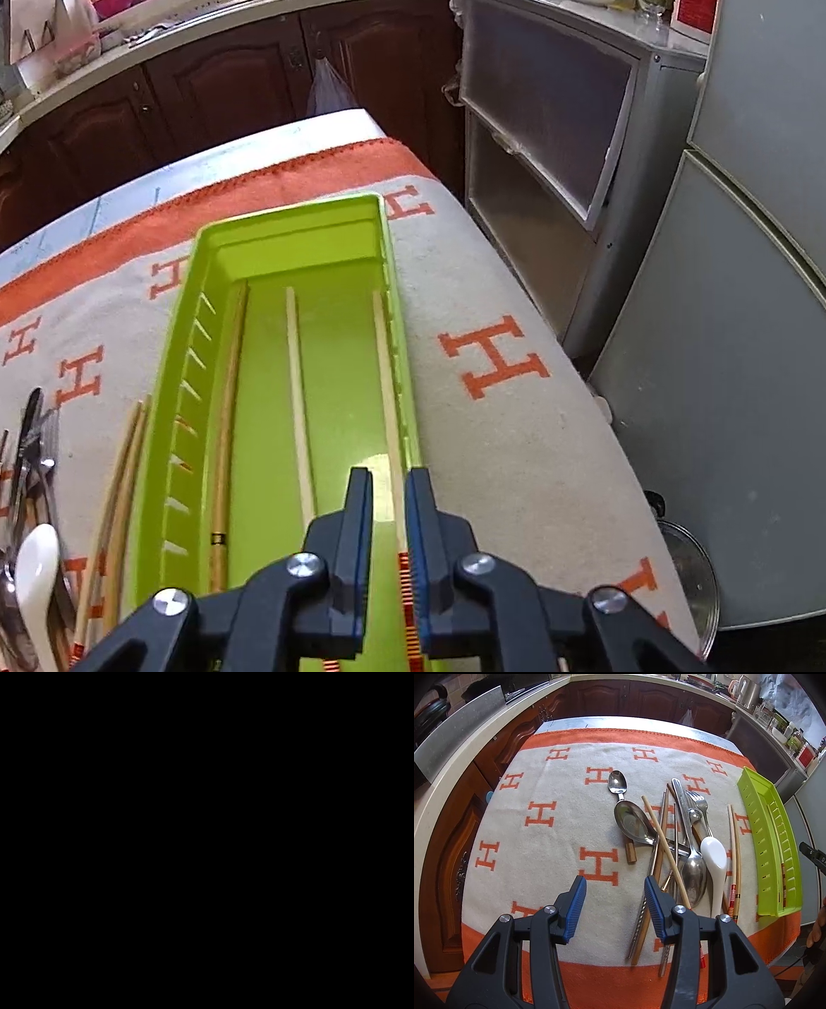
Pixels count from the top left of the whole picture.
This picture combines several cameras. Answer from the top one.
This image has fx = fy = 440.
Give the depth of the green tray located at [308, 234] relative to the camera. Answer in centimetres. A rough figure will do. About 26cm.
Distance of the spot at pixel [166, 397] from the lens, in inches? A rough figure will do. About 7in.
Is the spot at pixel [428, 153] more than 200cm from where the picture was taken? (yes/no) No.
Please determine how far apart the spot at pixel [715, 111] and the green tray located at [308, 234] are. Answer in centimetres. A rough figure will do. About 45cm.
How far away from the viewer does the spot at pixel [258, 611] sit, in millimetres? About 60mm.
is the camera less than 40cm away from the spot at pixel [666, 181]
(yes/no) No.
